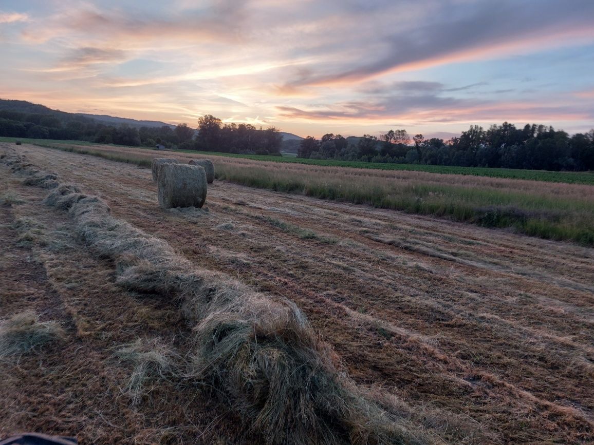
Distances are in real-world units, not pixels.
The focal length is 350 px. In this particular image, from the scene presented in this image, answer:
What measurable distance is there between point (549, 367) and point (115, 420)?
4.07 m

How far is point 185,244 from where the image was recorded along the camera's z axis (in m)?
7.11

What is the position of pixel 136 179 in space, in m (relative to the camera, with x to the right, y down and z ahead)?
(-8.44, -2.27, 18.39)

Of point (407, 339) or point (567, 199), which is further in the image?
point (567, 199)

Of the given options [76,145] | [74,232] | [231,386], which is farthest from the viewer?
[76,145]

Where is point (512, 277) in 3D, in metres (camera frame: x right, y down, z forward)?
(3.76, 0.96, 6.11)

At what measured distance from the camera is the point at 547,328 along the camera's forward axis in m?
4.34

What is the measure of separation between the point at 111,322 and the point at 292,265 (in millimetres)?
2978

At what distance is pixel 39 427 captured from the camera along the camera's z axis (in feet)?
8.25

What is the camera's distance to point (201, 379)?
311 centimetres

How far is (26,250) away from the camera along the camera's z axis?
19.9ft

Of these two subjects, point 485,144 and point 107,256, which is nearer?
point 107,256

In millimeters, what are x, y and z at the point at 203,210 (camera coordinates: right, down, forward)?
(-2902, -384, 10891)

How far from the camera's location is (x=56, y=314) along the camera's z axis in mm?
4020

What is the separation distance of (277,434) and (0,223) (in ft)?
27.4

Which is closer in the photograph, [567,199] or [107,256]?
[107,256]

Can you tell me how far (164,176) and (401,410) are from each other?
10.1 m

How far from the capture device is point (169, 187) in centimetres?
1059

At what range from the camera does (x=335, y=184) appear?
16.2 meters

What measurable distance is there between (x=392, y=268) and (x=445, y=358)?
8.94 ft

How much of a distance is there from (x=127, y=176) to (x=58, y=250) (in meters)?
14.4

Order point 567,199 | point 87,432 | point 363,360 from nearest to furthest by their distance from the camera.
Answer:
1. point 87,432
2. point 363,360
3. point 567,199

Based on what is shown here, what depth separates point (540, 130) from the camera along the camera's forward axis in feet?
258
